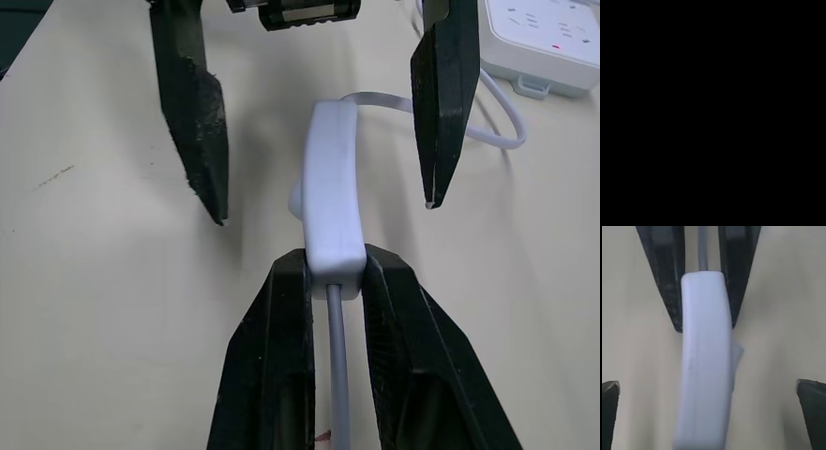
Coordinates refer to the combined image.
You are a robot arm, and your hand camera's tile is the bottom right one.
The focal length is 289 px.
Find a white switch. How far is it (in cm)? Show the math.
Pixel: (703, 377)
Opposite edges: (681, 365), (734, 367)
Size in pixels = √((734 − 681)² + (367 − 365)²) = 53 px
True size ≈ 1.5 cm
Depth = focal length × true size / size in pixels = 289 × 1.5 / 53 = 8.2 cm
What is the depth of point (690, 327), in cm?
8.6
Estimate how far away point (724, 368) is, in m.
0.08
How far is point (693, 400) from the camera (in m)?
0.08
